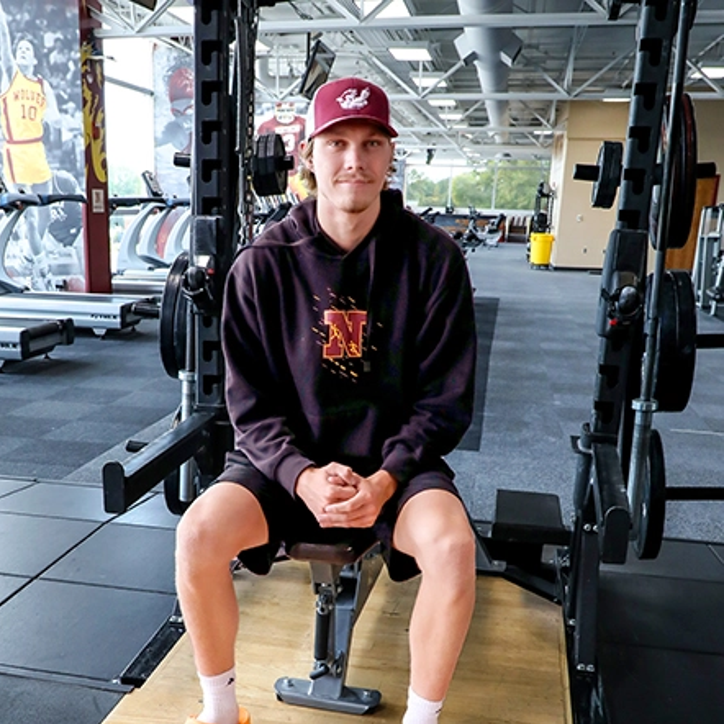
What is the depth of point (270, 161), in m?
2.40
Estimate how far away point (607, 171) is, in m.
1.96
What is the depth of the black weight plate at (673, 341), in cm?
197.0
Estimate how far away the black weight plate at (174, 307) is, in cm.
238.7
